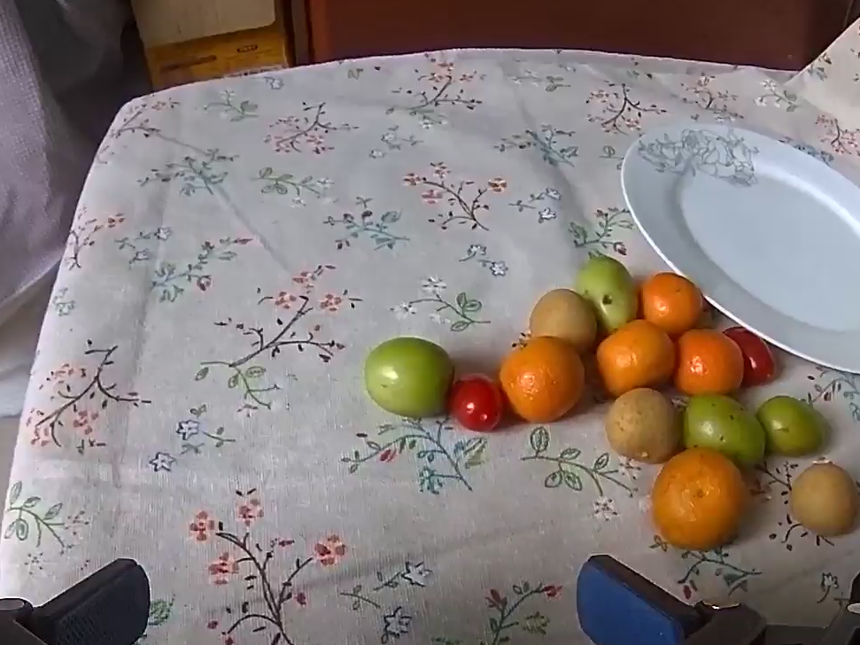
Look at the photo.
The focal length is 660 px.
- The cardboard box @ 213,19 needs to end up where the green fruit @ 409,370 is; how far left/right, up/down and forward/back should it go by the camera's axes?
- right: 14.2 cm / down: 31.0 cm / back: 24.4 cm
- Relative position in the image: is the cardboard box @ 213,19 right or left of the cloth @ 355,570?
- left
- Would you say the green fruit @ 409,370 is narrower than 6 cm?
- yep
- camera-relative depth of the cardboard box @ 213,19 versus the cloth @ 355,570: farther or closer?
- farther
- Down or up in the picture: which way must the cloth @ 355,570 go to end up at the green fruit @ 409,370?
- up
